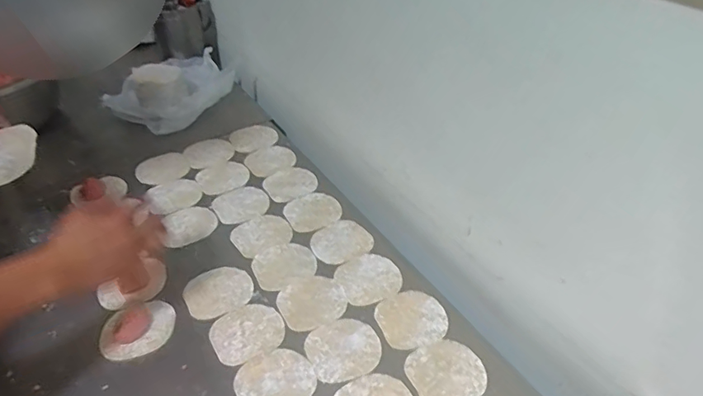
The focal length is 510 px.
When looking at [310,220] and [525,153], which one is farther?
[310,220]

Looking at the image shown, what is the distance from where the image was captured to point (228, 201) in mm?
812

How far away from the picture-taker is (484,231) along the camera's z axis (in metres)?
0.607

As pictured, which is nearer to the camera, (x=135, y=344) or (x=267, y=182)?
(x=135, y=344)

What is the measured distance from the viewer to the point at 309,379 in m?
0.565

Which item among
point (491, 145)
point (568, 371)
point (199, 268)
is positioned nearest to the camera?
point (568, 371)

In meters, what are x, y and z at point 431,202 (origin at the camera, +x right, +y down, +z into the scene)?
(0.108, 0.006, 0.679)

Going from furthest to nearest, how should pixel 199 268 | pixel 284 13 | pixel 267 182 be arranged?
pixel 284 13
pixel 267 182
pixel 199 268

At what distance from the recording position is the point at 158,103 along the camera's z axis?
962 mm

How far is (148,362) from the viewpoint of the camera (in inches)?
23.46

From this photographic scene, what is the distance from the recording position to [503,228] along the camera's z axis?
59.0cm

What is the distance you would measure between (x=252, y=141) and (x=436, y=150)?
0.362 metres

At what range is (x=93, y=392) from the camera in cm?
56.6

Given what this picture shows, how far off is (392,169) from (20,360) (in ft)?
1.749

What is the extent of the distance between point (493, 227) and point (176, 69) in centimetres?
72.8

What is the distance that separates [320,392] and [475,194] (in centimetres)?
29.6

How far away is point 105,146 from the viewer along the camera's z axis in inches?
36.68

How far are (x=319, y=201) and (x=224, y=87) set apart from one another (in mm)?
383

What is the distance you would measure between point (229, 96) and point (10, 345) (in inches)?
23.15

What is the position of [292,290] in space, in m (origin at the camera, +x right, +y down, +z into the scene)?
(-0.077, 0.121, 0.660)

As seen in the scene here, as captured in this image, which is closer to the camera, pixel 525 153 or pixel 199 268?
pixel 525 153

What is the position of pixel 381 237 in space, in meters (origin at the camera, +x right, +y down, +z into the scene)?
(0.043, 0.055, 0.717)

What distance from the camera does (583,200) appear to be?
0.535 metres
